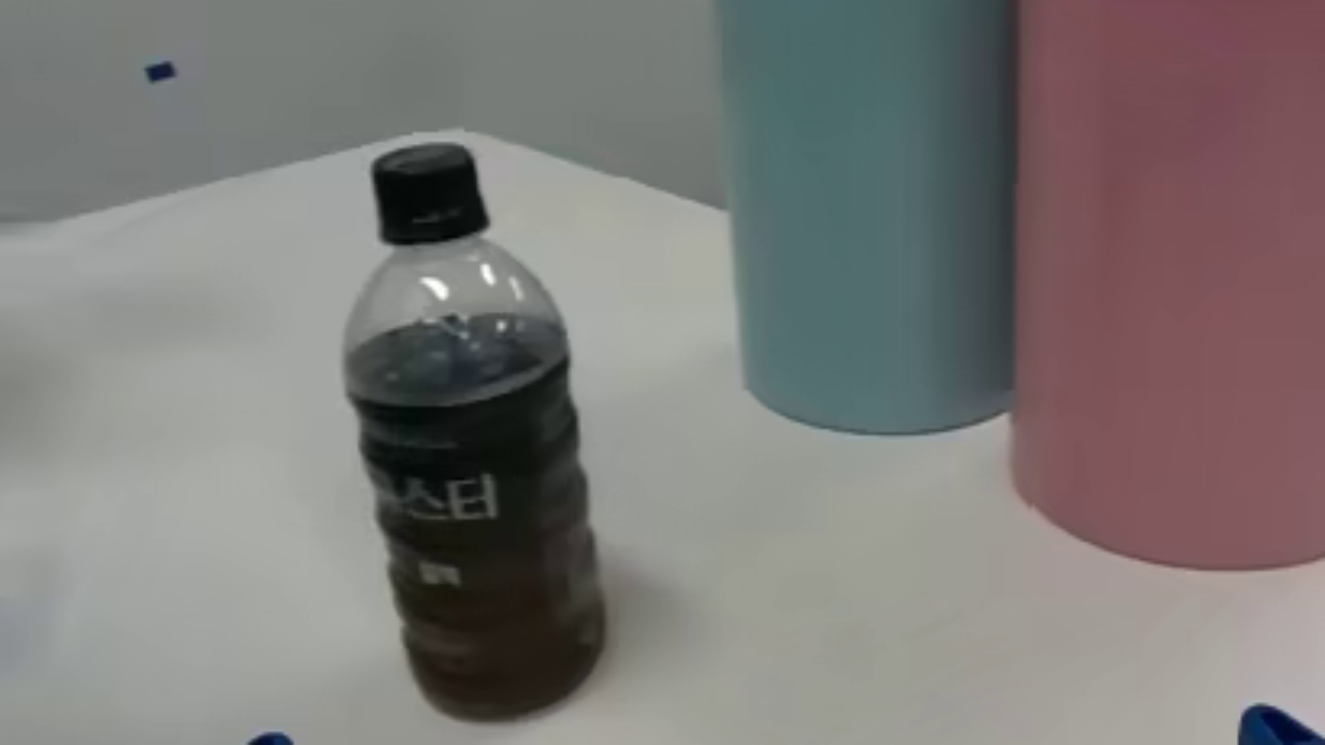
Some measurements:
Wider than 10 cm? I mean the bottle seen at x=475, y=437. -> Nope
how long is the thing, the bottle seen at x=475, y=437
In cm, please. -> 18.6
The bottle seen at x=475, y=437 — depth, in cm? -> 36.8
